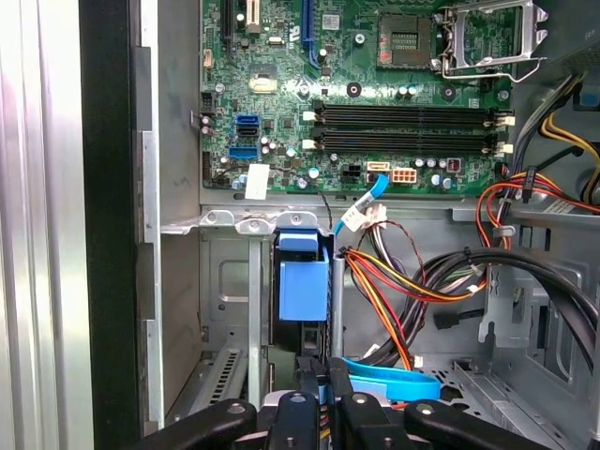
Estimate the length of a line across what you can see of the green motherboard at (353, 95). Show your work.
Real size ≈ 24.5 cm
Edge pixels: (200, 92), (509, 99)
Size in the image = √((509 - 200)² + (99 - 92)²) = 309 px
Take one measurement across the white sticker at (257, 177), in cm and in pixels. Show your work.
Real size ≈ 2.3 cm
Edge pixels: (255, 199), (259, 164)
Size in the image = √((259 - 255)² + (199 - 164)²) = 35 px
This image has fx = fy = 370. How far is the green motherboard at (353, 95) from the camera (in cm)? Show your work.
Distance from the camera = focal length · real size / size in the image = 370 · 24.5 / 309 = 29.3 cm
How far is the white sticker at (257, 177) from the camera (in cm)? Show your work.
Distance from the camera = focal length · real size / size in the image = 370 · 2.3 / 35 = 24.3 cm
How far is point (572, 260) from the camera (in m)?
0.23
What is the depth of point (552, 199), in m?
0.26
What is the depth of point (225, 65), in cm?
28.9
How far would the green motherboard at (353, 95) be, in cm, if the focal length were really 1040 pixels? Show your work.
Distance from the camera = focal length · real size / size in the image = 1040 · 24.5 / 309 = 82.5 cm
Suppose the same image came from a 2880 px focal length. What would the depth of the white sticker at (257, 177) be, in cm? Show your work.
Distance from the camera = focal length · real size / size in the image = 2880 · 2.3 / 35 = 189.3 cm
